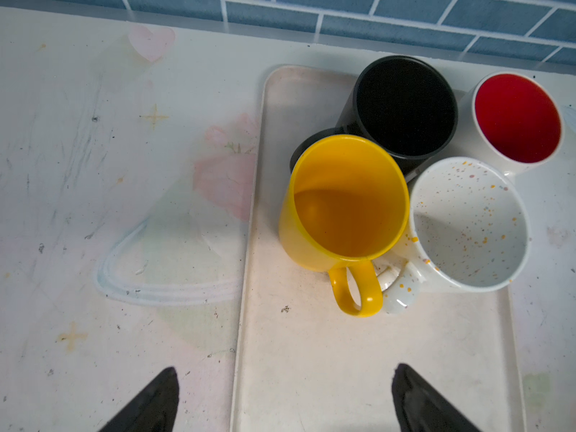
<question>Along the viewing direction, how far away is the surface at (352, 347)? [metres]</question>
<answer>0.227 metres</answer>
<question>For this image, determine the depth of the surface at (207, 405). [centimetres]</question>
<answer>20.4 centimetres</answer>
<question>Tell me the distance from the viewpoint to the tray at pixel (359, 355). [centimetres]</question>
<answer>22.5 centimetres</answer>
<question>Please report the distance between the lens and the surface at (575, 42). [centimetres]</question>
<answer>36.1 centimetres</answer>
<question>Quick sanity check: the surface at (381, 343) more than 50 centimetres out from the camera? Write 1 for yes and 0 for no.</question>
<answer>0</answer>
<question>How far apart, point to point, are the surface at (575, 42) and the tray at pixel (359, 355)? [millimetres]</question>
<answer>496 millimetres</answer>
